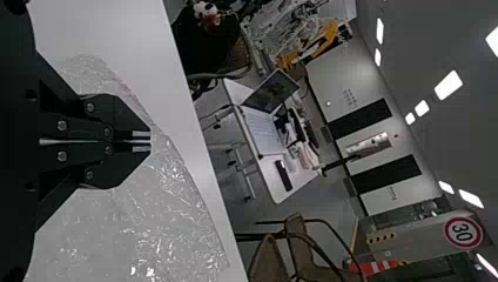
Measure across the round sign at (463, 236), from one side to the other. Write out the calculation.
True size ≈ 43.1 cm
Opposite edges: (463, 217), (463, 248)
Size in the image = 248 - 217 = 31 px
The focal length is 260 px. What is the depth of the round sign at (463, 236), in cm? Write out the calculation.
Distance from the camera = focal length × true size / size in the image = 260 × 43.1 / 31 = 361.5 cm
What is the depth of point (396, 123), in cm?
886.3
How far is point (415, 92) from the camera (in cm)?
618.9
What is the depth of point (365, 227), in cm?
829.5
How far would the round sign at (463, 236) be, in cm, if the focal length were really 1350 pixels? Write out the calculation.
Distance from the camera = focal length × true size / size in the image = 1350 × 43.1 / 31 = 1876.9 cm
